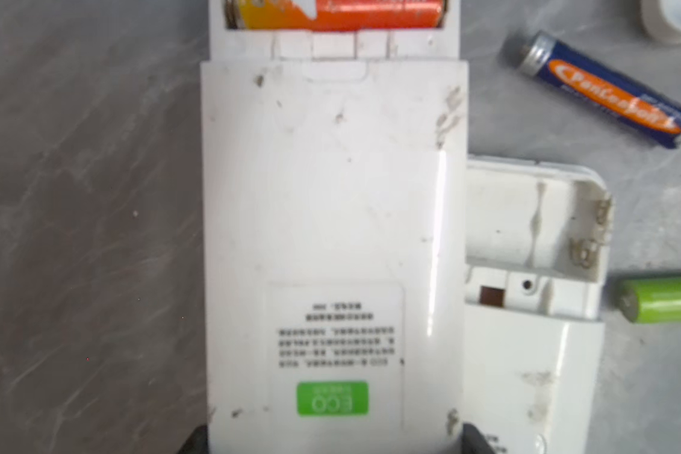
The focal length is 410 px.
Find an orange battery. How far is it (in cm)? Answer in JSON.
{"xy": [268, 0], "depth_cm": 8.2}
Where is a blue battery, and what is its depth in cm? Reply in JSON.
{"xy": [553, 62], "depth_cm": 10.0}
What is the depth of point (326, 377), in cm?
8.3
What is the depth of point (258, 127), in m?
0.081
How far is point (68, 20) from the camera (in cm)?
13.1
